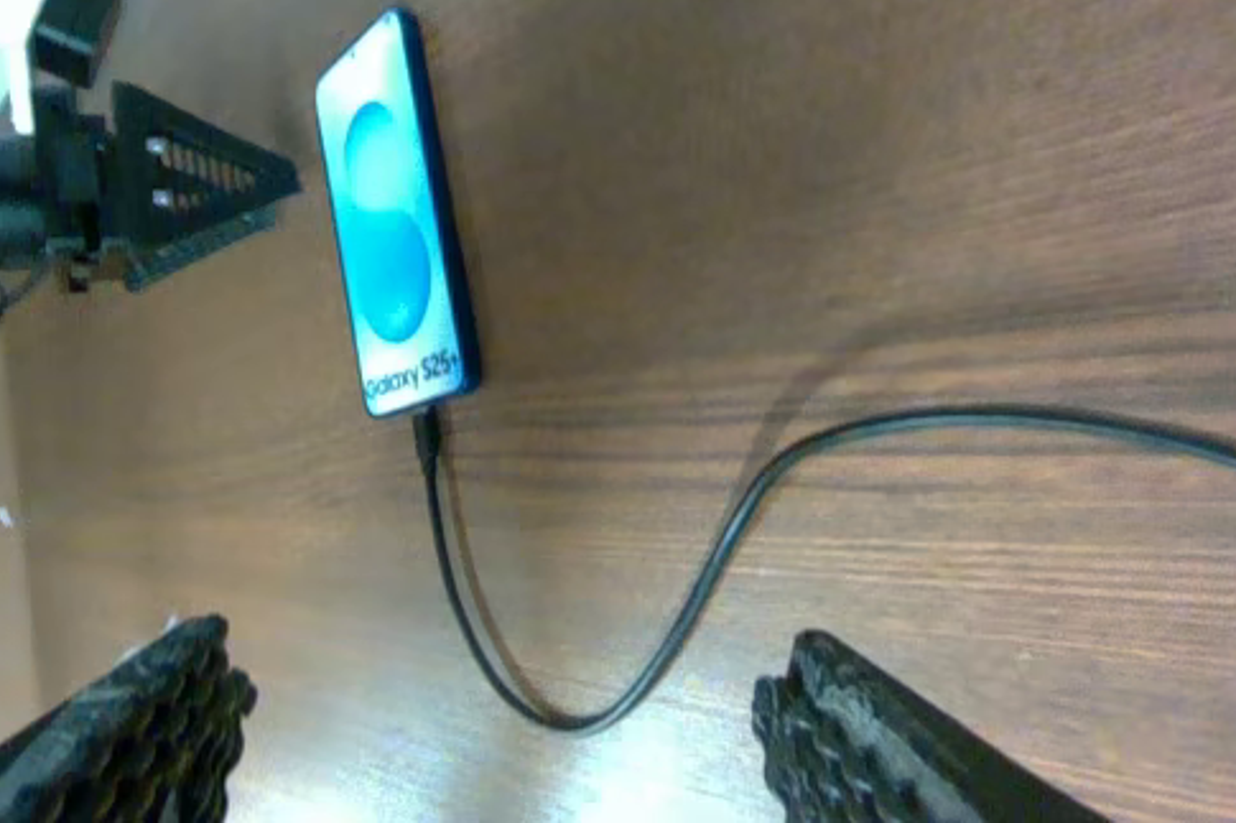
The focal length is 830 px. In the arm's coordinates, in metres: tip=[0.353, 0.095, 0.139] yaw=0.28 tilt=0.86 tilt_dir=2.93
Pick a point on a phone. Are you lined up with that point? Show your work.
Phone: pixel (375, 108)
Going straight down, the gripper lands at: (956, 481)
Error right in the picture ~ -0.227 m
Error up in the picture ~ 0.125 m
Picture right, in the arm's axes = (cos(yaw), sin(yaw)) = (cos(0.28), sin(0.28)) = (0.961, 0.276)
Picture up, in the arm's axes = (-sin(yaw), cos(yaw)) = (-0.276, 0.961)
Move = error right * picture right + error up * picture up = -0.227 * (0.961, 0.276) + 0.125 * (-0.276, 0.961) = (-0.253, 0.057) m
New position = tip + move = (0.353, 0.095) + (-0.253, 0.057) = (0.100, 0.152) m
Length of the move = sqrt((-0.253)**2 + 0.057**2) = 0.259 m
Lined up (within 0.02 m)? 0.259 >= 0.02, so no
